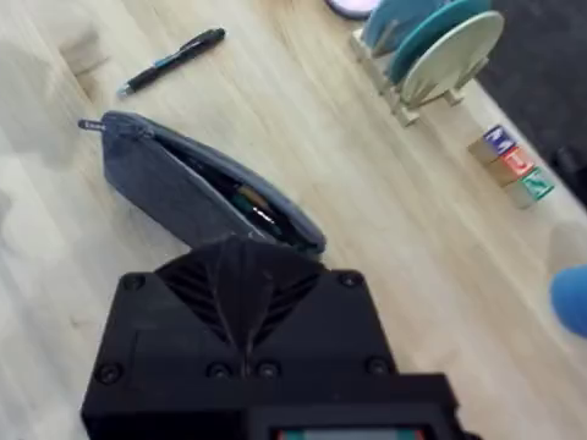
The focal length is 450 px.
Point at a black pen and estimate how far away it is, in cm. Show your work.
Pixel: (204, 42)
Opposite edges: (118, 92), (223, 30)
Apparent span = sqrt((223 - 118)**2 + (92 - 30)**2) = 122 px
Physical span ~ 13.9 cm
Distance = focal length * physical span / apparent span = 450 * 13.9 / 122 = 51.3 cm
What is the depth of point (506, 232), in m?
0.485
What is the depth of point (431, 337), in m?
0.445
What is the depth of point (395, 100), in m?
0.504
